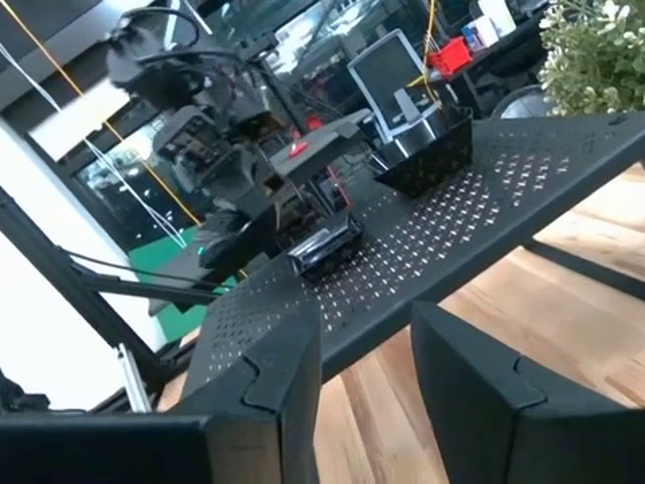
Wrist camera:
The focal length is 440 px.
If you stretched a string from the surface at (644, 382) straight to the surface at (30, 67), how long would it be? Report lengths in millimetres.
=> About 4091 millimetres.
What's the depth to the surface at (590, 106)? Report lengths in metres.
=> About 0.297 metres.
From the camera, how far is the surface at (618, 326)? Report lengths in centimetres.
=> About 31.7 centimetres.
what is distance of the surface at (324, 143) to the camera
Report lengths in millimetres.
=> About 1234 millimetres.
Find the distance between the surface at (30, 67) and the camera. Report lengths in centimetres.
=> About 328.6 centimetres.
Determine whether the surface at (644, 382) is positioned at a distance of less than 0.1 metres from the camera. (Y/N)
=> N.
